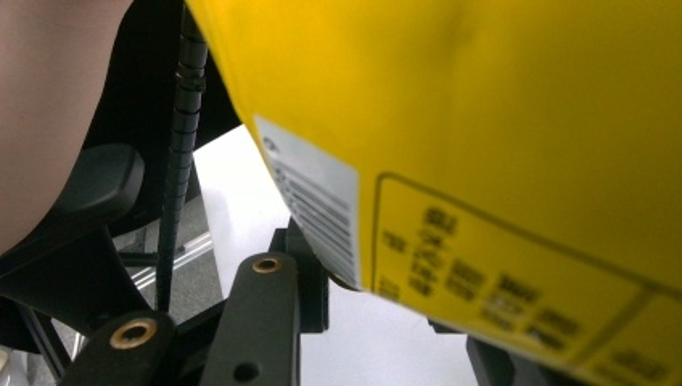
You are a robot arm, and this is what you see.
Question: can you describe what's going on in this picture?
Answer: a big yellow package with a barcode and some blurry printed text fills much of the view, right up close to black gripper parts. behind it there's a white surface, and on the left you can see some bare skin, a black armrest and a dark wrapped cable. a bit of grey floor shows at the lower left.

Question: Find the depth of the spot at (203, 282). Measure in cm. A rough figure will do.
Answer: Approx. 110 centimeters.

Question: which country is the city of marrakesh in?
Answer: marrakesh is in morocco.

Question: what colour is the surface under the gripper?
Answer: white

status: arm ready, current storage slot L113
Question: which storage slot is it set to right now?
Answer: the current storage slot is L113.

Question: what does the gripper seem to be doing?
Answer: it seems to be holding or picking up a packaged item.

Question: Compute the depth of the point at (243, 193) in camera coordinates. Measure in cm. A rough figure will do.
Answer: Approx. 32 centimeters.

